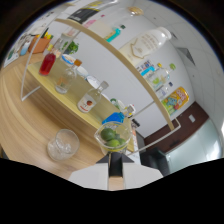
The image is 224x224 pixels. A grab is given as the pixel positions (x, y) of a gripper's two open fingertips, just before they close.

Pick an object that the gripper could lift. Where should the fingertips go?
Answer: [[53, 131], [76, 157]]

